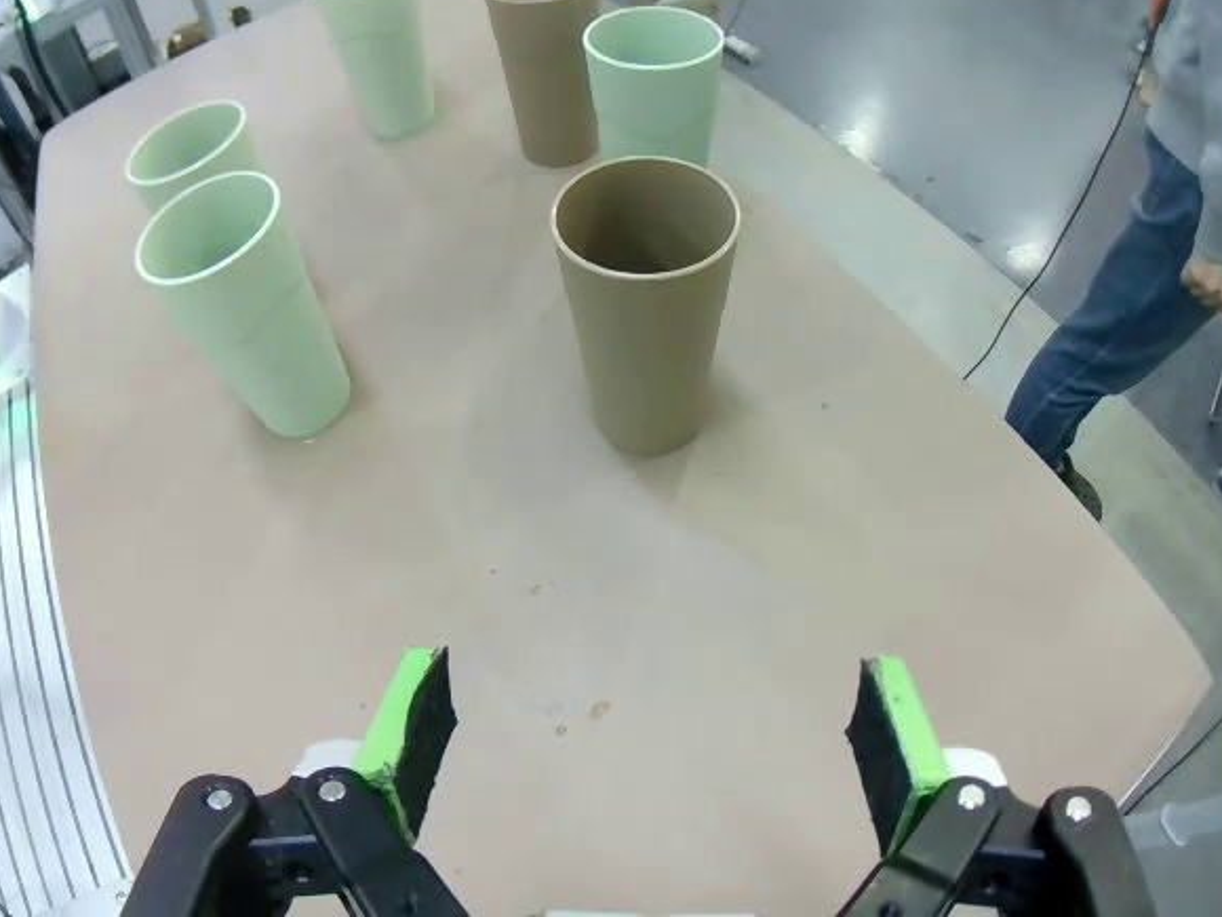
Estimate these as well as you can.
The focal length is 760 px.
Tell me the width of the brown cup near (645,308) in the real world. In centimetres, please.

7.6 centimeters or so.

